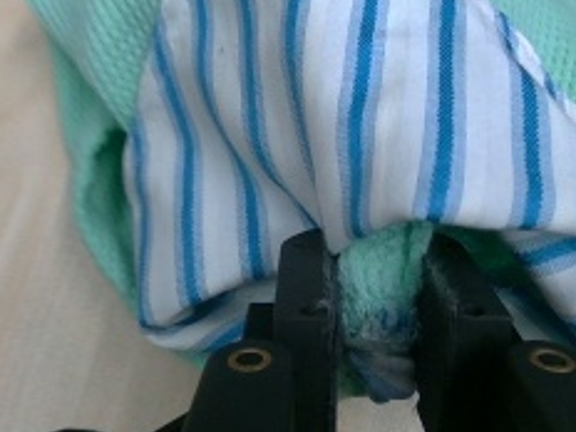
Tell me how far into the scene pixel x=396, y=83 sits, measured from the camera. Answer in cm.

8.0 cm

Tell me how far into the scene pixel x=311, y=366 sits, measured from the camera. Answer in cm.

7.6 cm

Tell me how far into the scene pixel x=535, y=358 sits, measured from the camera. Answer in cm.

6.9 cm

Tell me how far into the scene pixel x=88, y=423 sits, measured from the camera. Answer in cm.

14.1 cm

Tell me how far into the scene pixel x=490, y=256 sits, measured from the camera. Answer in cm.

9.4 cm

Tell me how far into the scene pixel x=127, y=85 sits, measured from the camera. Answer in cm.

12.0 cm

